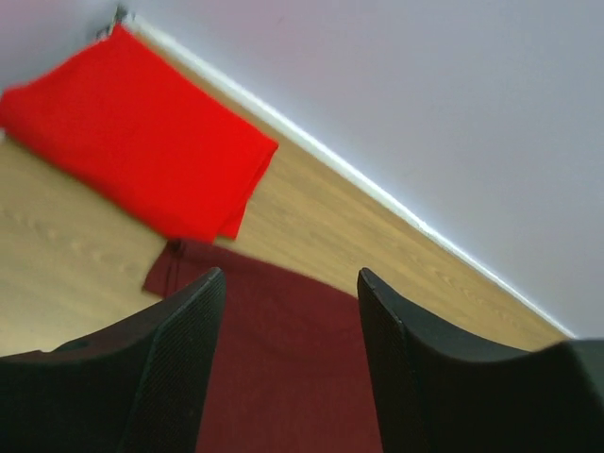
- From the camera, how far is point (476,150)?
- About 55.7 centimeters.
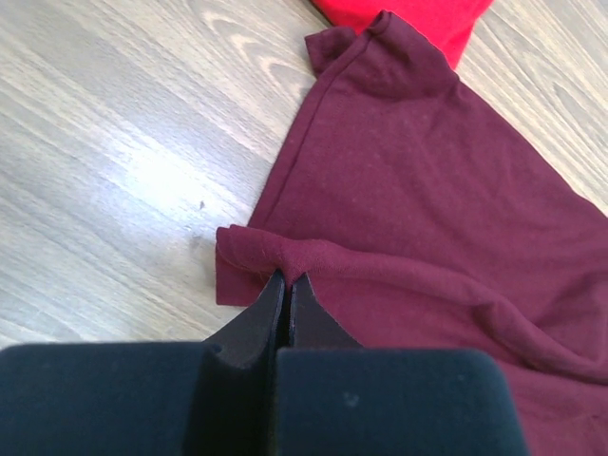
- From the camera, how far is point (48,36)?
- About 21.1 centimeters.
